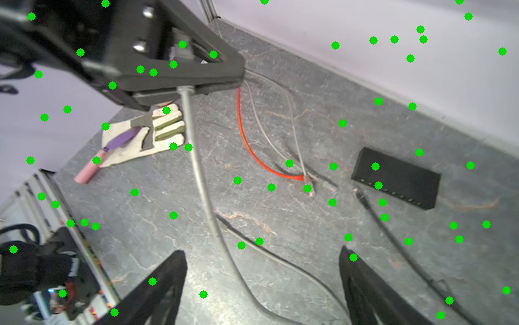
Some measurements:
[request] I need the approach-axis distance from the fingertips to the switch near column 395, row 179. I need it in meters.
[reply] 0.231 m.
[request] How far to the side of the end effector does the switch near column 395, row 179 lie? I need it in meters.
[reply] Right: 0.261 m.
